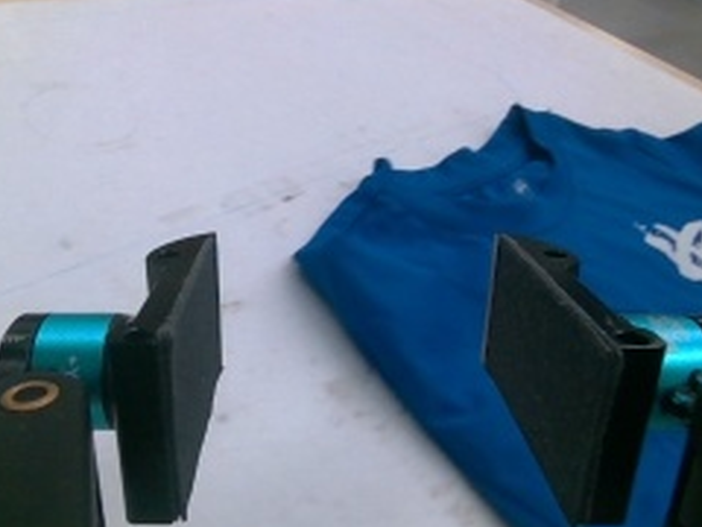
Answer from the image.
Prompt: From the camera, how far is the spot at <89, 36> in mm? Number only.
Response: 335

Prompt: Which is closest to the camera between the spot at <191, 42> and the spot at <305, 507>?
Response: spot at <305, 507>

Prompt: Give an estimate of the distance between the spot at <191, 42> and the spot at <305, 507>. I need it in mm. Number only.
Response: 284

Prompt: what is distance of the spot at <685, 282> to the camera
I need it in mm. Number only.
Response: 310

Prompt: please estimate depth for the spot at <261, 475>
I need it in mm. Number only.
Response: 174

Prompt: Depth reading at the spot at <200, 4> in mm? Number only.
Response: 406

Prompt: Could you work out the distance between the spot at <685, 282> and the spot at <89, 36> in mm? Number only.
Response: 327

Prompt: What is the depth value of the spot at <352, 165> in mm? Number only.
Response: 310

